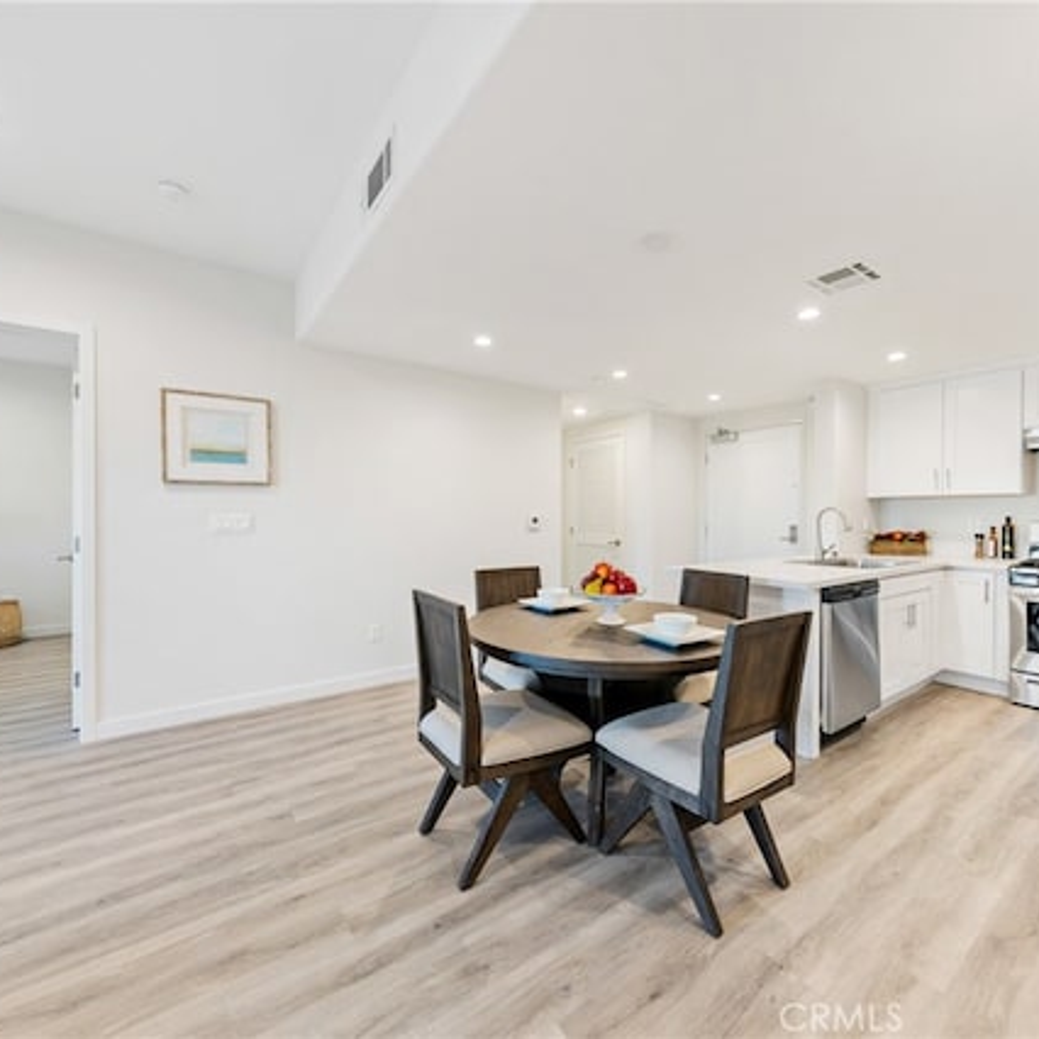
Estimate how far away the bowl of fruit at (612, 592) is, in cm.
256.8
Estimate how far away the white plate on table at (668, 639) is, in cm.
192.4
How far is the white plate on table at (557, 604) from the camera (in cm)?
257.4
